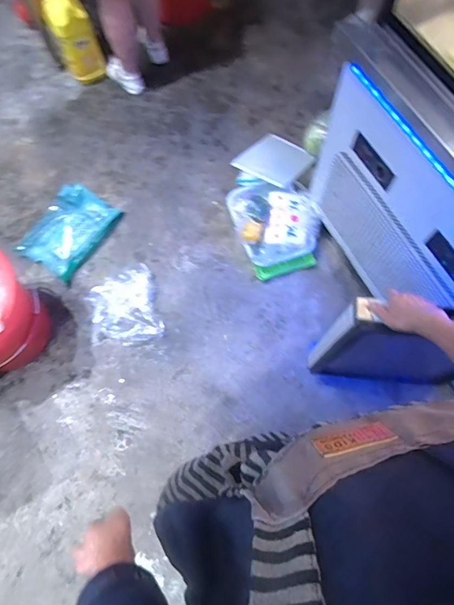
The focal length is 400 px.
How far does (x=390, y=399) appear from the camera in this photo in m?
1.219

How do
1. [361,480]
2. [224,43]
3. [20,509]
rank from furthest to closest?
[224,43] > [20,509] > [361,480]

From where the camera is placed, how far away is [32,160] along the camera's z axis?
1.456m

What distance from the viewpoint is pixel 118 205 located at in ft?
4.729

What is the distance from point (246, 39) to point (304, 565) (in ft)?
5.906

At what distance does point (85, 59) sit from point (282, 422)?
1.420 meters

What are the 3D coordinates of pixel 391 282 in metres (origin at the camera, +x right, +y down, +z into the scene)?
(0.452, -0.056, 1.084)

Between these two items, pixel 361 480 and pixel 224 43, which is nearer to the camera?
pixel 361 480

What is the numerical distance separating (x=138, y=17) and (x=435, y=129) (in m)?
1.188

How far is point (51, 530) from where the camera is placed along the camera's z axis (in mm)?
1160

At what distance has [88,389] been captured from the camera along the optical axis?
50.21 inches

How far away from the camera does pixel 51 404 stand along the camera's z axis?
125.6 centimetres

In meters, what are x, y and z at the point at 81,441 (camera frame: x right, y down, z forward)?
(-0.454, 0.434, 1.234)

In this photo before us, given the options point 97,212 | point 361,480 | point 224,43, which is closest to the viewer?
point 361,480

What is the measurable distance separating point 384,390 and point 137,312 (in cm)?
81.9

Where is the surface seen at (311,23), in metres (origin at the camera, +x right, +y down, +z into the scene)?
(0.306, -1.006, 1.425)

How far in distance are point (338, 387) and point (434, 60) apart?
2.927 ft

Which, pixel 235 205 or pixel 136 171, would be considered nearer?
pixel 235 205

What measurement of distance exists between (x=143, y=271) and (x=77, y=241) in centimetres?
25.2

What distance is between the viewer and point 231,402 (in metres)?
1.273

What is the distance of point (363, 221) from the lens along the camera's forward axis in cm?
107.6

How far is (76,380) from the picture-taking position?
128.4cm

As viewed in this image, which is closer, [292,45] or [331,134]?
[331,134]
